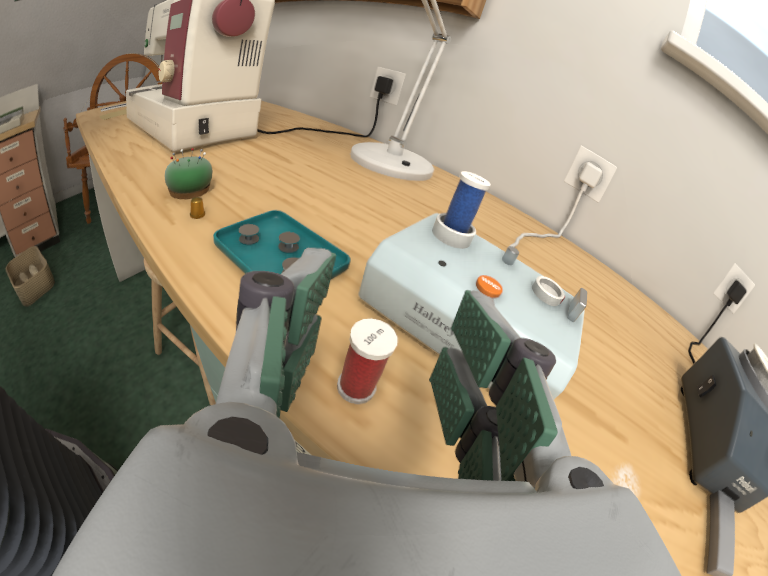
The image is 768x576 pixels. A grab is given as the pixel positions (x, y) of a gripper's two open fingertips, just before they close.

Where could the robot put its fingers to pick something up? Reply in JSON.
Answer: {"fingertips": [[185, 219], [212, 206]]}

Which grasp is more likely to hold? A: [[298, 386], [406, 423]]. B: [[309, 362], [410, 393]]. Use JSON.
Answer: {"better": "B", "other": "slips"}

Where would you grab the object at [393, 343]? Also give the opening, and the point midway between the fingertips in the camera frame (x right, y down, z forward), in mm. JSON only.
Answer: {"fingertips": [[326, 353], [400, 380]], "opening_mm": 49, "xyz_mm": [-13, 49, 192]}

